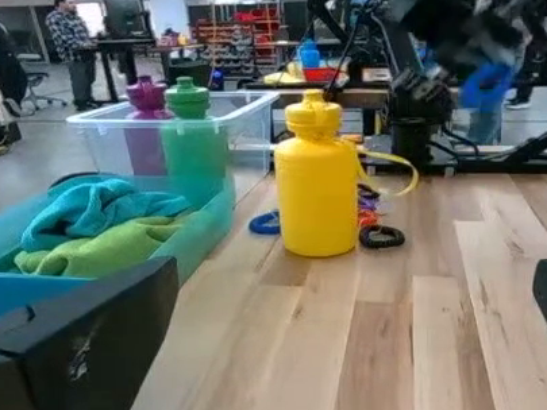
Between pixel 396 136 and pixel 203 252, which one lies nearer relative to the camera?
pixel 203 252

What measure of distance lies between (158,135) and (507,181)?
21.32 inches

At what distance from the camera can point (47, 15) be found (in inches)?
152.99

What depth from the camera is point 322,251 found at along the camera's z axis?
1.613 feet

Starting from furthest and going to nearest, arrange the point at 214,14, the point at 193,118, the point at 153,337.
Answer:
the point at 214,14 > the point at 193,118 > the point at 153,337

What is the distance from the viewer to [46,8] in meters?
3.89

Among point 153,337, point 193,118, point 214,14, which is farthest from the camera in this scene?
point 214,14

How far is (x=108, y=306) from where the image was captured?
0.223ft

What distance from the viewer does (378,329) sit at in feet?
1.22

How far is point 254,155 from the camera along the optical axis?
0.72 meters

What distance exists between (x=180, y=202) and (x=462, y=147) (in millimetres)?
532

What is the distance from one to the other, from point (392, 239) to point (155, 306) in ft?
1.50

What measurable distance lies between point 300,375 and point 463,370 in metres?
0.12

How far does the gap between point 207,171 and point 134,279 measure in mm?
530

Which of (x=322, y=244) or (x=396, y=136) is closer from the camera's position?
(x=322, y=244)

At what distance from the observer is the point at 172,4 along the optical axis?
341.3 cm

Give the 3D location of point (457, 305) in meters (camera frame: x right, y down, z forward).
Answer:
(0.171, 0.094, 0.392)

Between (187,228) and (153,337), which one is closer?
(153,337)

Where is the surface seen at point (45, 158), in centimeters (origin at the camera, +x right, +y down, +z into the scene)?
(-170.9, -35.0, 343.2)

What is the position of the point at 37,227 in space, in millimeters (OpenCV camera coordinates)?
(-240, 23, 465)

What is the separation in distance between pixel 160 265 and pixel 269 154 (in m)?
0.71

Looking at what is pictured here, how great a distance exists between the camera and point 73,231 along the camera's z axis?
45.5 cm

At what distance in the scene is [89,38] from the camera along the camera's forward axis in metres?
3.81
